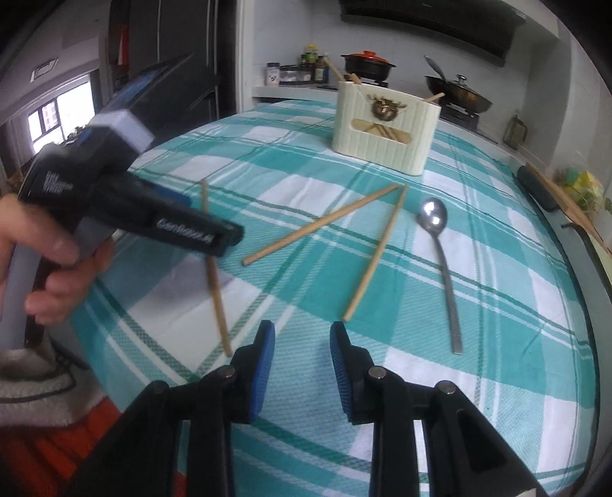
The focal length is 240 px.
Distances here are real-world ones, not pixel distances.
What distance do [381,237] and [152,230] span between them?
7.44 inches

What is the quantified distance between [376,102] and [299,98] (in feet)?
2.01

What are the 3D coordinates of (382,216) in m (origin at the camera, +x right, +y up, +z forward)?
(0.086, 0.051, 0.237)

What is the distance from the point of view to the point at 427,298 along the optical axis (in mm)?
167

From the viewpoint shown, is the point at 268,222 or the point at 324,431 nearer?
the point at 324,431

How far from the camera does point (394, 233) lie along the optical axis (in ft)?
0.72

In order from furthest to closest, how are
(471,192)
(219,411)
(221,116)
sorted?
1. (221,116)
2. (471,192)
3. (219,411)

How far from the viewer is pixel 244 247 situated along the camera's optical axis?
0.19 m

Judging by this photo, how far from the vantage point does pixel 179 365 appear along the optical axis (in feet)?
0.39

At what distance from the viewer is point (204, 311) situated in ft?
0.48

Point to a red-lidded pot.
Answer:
[369,65]

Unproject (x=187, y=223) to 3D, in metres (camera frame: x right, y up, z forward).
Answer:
(-0.059, 0.021, 0.109)

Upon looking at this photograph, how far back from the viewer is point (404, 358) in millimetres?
133

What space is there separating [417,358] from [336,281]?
0.08 meters

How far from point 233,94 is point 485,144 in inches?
37.80

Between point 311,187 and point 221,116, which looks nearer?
point 311,187

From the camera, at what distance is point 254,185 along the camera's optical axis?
26.6cm

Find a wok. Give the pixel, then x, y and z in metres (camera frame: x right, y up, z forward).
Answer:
[459, 94], at (0.607, 0.656, 0.567)

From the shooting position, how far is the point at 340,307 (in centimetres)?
15.9
